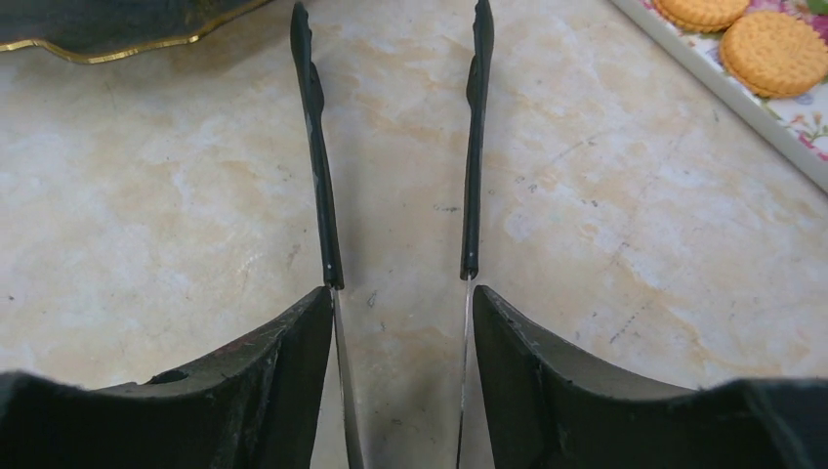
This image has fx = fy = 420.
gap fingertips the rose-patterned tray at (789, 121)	210 millimetres
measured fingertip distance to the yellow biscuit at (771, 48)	220 millimetres
